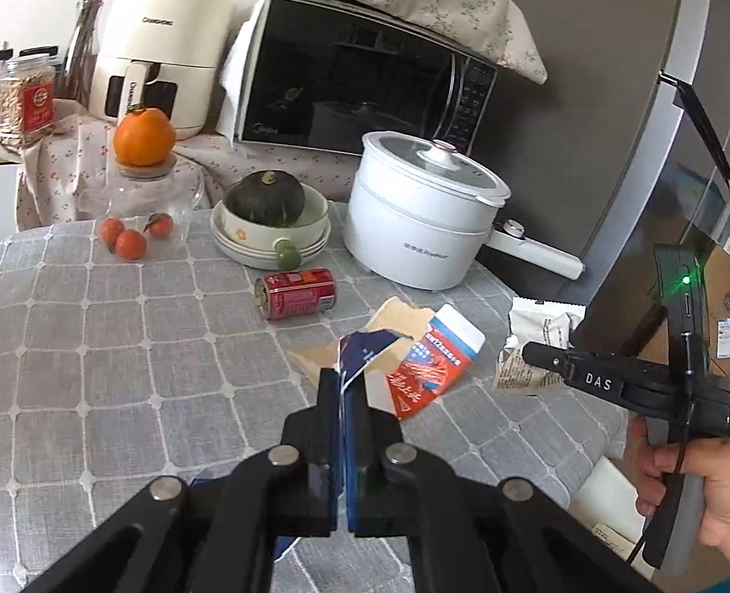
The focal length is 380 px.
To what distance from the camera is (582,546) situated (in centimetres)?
5.0

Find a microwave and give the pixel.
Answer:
[357, 79]

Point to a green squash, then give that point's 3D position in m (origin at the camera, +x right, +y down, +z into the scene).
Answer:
(266,201), at (-0.125, -0.121, 0.456)

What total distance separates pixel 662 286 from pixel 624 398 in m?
0.067

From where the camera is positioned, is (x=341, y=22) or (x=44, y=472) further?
(x=341, y=22)

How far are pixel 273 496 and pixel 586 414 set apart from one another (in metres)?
0.500

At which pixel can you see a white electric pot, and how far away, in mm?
(419,213), 472 mm

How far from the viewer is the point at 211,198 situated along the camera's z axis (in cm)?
57.7

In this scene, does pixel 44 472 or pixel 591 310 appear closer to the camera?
pixel 44 472

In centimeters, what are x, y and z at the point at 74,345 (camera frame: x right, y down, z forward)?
(-28.4, 5.0, 28.6)

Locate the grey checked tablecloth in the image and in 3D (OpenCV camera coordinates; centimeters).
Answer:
[113,366], at (-23.4, 6.8, 29.1)

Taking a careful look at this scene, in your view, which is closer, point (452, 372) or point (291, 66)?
point (452, 372)

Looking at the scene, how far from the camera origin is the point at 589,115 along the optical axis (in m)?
0.597

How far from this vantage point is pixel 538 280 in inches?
29.89

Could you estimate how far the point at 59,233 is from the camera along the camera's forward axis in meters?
0.390

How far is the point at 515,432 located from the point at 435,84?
56.6 cm

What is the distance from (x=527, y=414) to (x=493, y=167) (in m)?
0.650

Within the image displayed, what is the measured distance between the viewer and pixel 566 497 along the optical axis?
12.72 inches

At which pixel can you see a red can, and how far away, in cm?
(296, 294), 40.7 cm

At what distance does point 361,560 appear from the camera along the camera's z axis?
23.2 centimetres

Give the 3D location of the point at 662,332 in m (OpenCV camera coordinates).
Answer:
(0.998, 0.129, 0.961)

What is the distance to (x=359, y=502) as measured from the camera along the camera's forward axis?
0.073m

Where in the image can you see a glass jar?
(143, 189)
